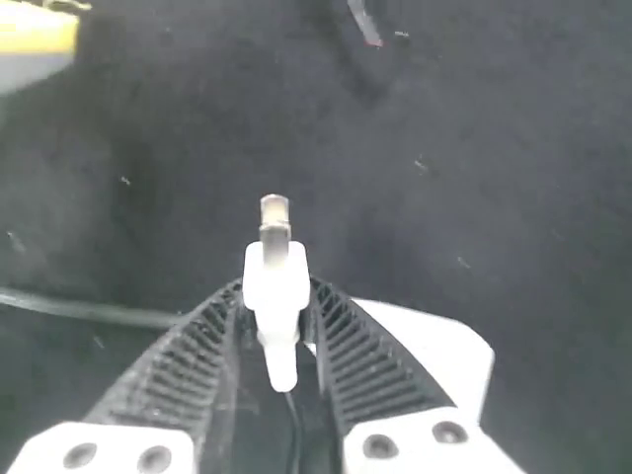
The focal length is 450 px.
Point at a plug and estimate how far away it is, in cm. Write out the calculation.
Position in the image: (275, 265)
Endpoints: (243, 293), (309, 293)
Apparent size = 309 - 243 = 66 px
Physical size ≈ 1.8 cm
Depth = focal length · physical size / apparent size = 450 · 1.8 / 66 = 12.3 cm
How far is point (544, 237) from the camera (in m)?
0.16
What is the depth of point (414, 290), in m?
0.16
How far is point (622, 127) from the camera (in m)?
0.16
